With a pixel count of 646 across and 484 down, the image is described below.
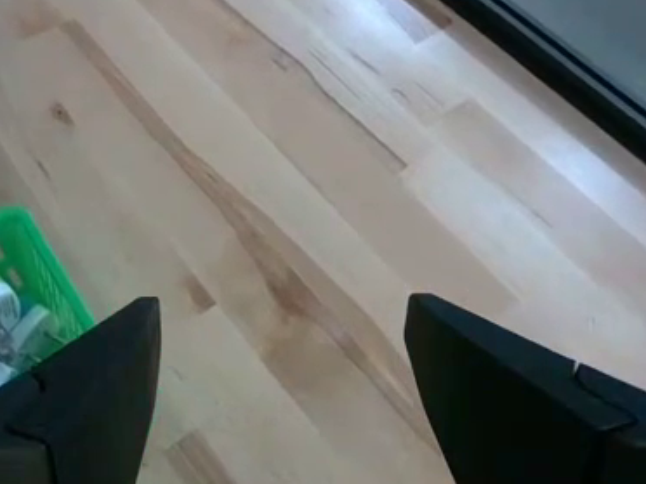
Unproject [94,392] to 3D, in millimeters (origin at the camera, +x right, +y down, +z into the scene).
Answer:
(-28, 19, 67)

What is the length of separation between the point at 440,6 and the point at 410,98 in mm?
96

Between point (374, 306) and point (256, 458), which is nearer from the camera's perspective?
point (256, 458)

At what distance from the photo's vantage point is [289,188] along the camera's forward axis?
329 millimetres

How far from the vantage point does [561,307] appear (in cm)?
32.6

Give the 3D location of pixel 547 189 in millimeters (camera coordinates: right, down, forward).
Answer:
(134, -32, 362)

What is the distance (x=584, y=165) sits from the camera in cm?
37.6

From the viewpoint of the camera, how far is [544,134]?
0.383m

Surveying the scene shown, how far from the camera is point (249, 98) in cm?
35.4

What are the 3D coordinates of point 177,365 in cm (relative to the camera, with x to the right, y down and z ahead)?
(-7.1, 6.0, 27.1)

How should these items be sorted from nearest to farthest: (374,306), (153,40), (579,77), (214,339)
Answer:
(214,339) → (374,306) → (153,40) → (579,77)

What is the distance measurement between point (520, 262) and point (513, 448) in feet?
0.886

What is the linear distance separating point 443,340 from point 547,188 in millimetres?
296

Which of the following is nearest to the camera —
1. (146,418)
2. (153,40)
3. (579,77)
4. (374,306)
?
(146,418)

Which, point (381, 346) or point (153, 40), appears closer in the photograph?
point (381, 346)

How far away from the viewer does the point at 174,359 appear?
0.271 meters

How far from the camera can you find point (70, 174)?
12.06 inches

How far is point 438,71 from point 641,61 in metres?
1.740

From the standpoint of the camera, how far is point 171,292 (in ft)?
0.940

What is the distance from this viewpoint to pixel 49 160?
0.308m

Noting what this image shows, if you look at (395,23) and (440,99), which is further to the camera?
(395,23)

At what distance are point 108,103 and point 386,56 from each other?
0.616ft

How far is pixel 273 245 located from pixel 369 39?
0.580ft
